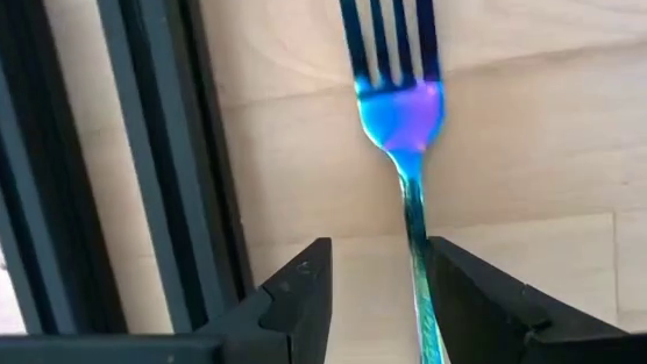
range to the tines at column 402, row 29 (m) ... 0.120
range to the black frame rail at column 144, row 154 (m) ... 0.137
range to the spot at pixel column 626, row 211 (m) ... 0.119
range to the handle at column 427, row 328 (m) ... 0.126
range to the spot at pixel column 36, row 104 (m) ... 0.148
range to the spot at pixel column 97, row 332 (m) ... 0.154
